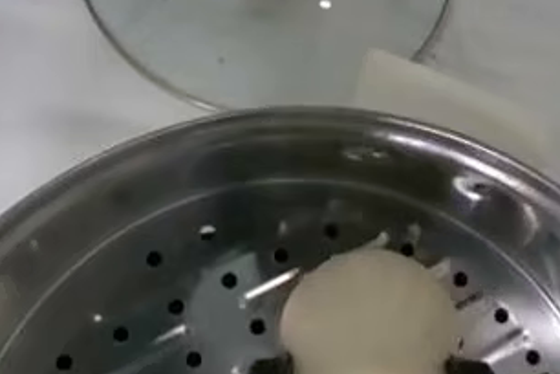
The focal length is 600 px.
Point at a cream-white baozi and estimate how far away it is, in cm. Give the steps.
Pixel: (366, 329)
Opposite edges: (279, 333), (463, 333)
Apparent span = 463 - 279 = 184 px
Physical span ≈ 7.1 cm
Depth = focal length · physical span / apparent span = 600 · 7.1 / 184 = 23.2 cm
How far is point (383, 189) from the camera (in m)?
0.27
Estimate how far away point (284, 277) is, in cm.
25.8
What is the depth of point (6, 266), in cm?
22.3
